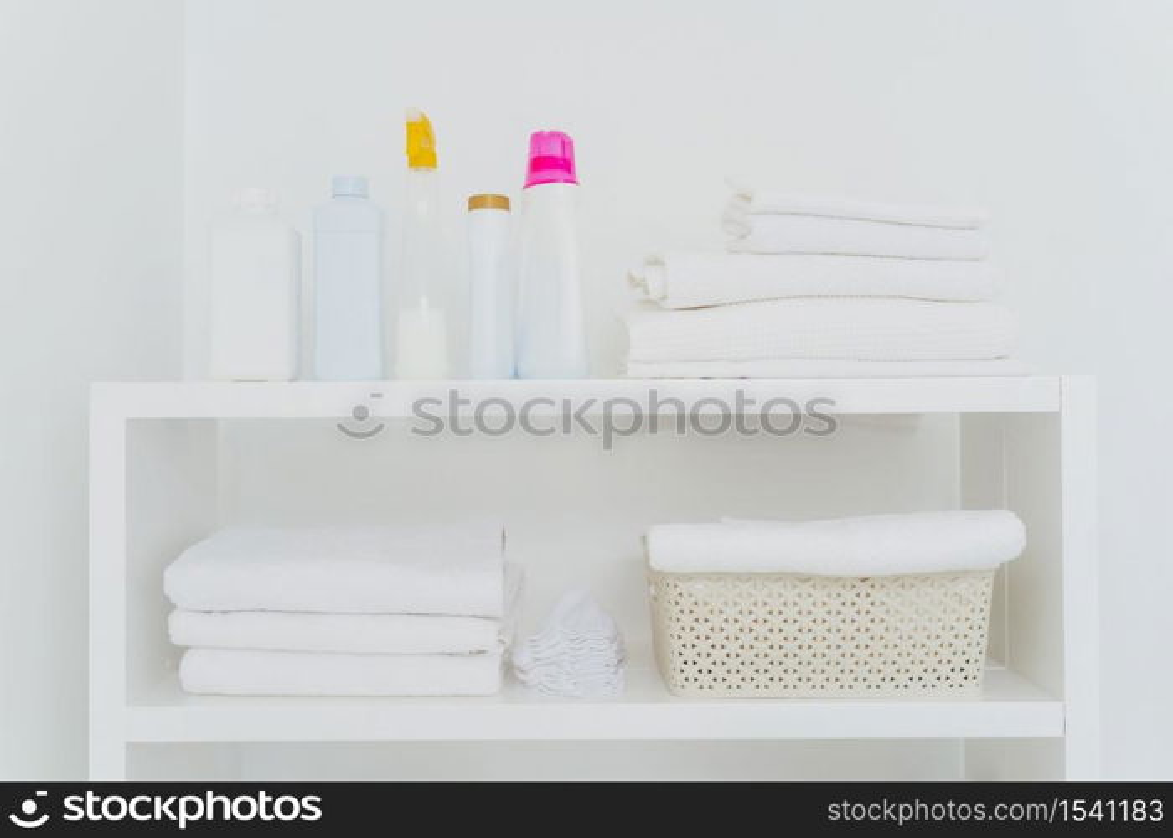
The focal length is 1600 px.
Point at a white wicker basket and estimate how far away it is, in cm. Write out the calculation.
Location: (820, 634)
Edges: (652, 634), (984, 634)
Apparent size = 984 - 652 = 332 px
True size: about 33.3 cm
Distance from the camera = focal length * true size / apparent size = 1600 * 33.3 / 332 = 160.5 cm
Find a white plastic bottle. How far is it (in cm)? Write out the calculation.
Location: (423, 267)
Edges: (423, 113), (423, 377)
Apparent size = 377 - 113 = 264 px
True size: about 27.4 cm
Distance from the camera = focal length * true size / apparent size = 1600 * 27.4 / 264 = 166.1 cm
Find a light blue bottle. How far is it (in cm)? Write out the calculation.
Location: (347, 284)
Edges: (347, 176), (347, 379)
Apparent size = 379 - 176 = 203 px
True size: about 20.7 cm
Distance from the camera = focal length * true size / apparent size = 1600 * 20.7 / 203 = 163.2 cm
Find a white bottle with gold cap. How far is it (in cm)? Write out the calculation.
Location: (490, 289)
Edges: (488, 195), (491, 377)
Apparent size = sqrt((491 - 488)^2 + (377 - 195)^2) = 182 px
True size: about 18.9 cm
Distance from the camera = focal length * true size / apparent size = 1600 * 18.9 / 182 = 166.2 cm
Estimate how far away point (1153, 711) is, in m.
1.911
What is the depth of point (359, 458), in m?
1.914
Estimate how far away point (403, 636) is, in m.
1.595
